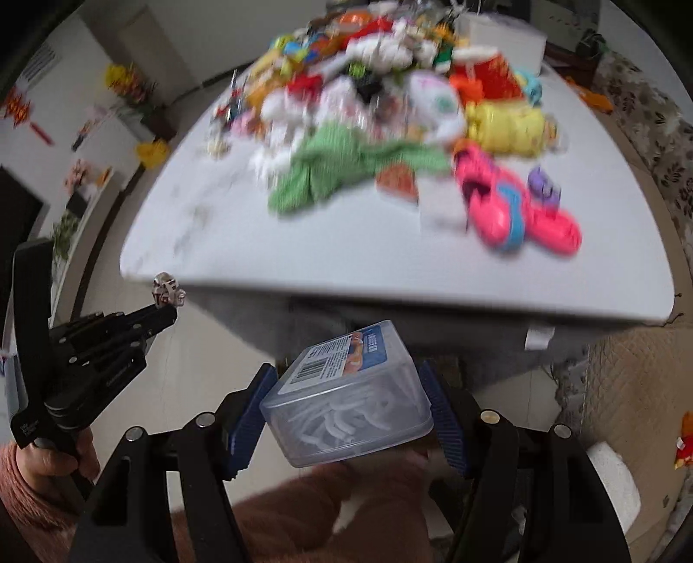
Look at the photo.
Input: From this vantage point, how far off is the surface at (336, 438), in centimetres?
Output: Approximately 9.1 cm.
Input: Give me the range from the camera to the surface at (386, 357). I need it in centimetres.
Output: Around 10.1 cm.
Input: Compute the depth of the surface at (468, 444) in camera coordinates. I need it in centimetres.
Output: Looks like 6.3 cm.
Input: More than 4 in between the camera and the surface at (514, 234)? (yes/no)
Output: Yes.
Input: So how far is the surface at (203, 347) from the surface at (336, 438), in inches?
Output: Approximately 46.4 in.
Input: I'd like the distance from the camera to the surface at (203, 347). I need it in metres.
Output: I'd say 1.063 m.
